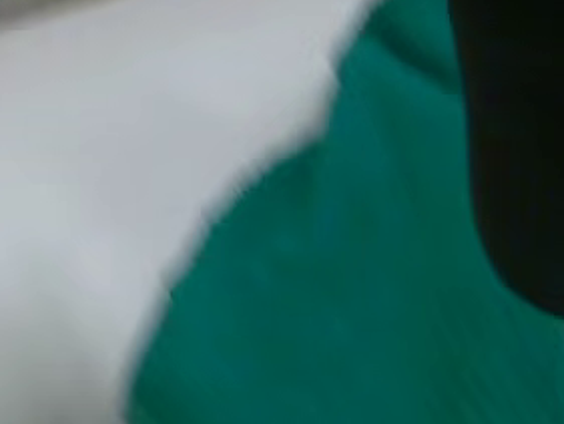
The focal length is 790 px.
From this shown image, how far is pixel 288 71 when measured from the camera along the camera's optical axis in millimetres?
524

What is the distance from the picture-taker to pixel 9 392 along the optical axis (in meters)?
0.317

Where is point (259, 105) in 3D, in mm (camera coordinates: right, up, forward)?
(-15, 66, 488)

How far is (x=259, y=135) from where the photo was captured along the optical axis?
463mm

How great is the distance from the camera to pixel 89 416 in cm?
31.4

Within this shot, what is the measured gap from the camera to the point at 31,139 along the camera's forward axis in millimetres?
460

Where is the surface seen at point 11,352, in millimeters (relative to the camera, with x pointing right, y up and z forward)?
(-118, -62, 332)

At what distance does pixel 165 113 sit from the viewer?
19.00 inches

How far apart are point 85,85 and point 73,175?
108 mm

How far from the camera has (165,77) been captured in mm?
518

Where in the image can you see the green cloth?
[390, 374]

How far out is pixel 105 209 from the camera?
409 mm
